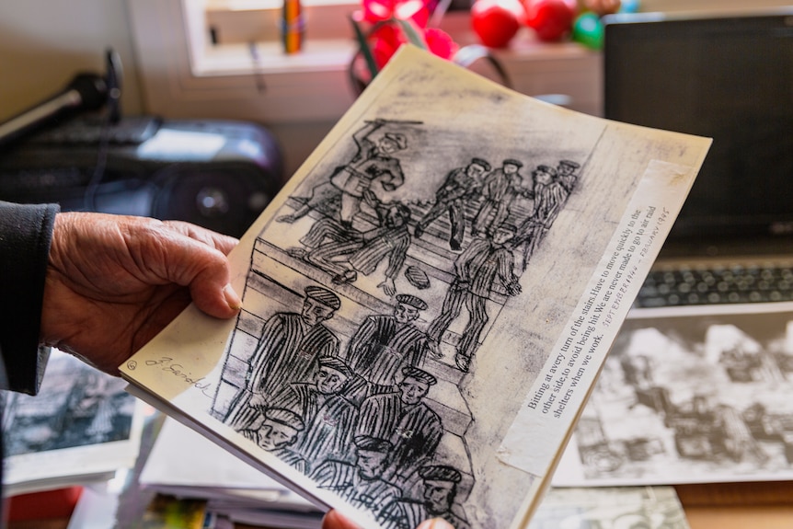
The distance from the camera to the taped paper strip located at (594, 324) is 63.2 cm.
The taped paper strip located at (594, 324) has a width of 2.6 cm.
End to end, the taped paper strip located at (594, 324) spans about 19.0 cm.
